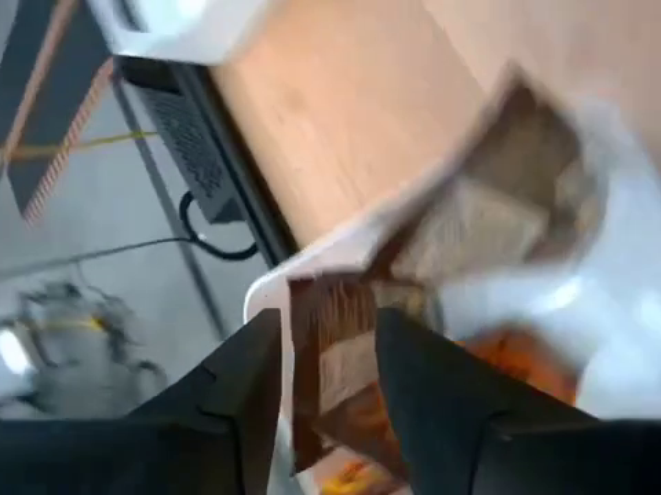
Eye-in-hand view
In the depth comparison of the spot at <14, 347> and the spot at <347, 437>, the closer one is the spot at <347, 437>.
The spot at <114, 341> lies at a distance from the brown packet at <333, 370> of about 229cm.
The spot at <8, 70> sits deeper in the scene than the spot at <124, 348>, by 56cm.
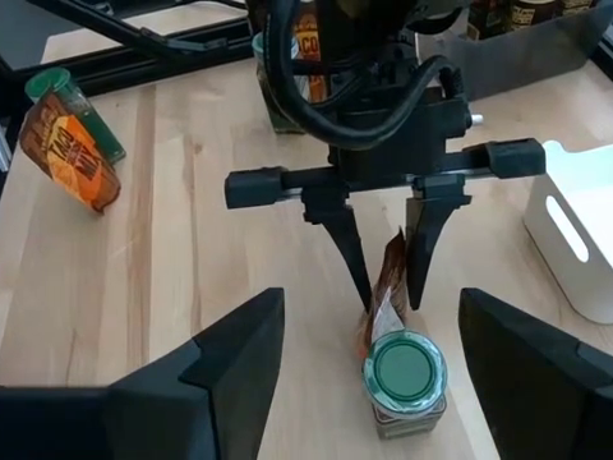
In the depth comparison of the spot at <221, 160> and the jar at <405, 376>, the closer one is the jar at <405, 376>.
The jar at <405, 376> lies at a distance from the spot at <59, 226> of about 41cm.
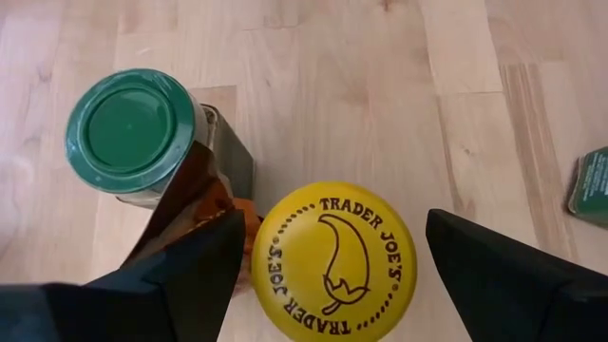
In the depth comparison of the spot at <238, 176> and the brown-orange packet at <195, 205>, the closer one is the brown-orange packet at <195, 205>.
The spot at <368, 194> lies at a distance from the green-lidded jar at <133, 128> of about 8cm.
